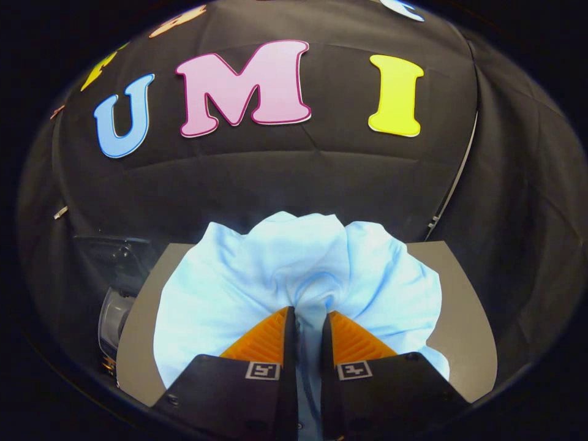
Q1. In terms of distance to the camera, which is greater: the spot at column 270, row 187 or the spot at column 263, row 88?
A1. Between the spot at column 270, row 187 and the spot at column 263, row 88, the more distant from the lens is the spot at column 270, row 187.

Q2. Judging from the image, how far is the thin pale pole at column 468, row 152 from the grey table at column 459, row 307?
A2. In the real scene, the thin pale pole at column 468, row 152 and the grey table at column 459, row 307 are separated by 0.637 m, point to point.

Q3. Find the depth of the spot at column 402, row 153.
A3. The distance from the camera to the spot at column 402, row 153 is 0.481 m.

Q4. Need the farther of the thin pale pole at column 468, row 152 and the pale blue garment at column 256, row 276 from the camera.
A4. Of the thin pale pole at column 468, row 152 and the pale blue garment at column 256, row 276, the more remote from the camera is the thin pale pole.

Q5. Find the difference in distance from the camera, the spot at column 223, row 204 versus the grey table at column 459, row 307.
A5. Measured from the camera, the spot at column 223, row 204 sits behind the grey table at column 459, row 307 by 0.469 m.

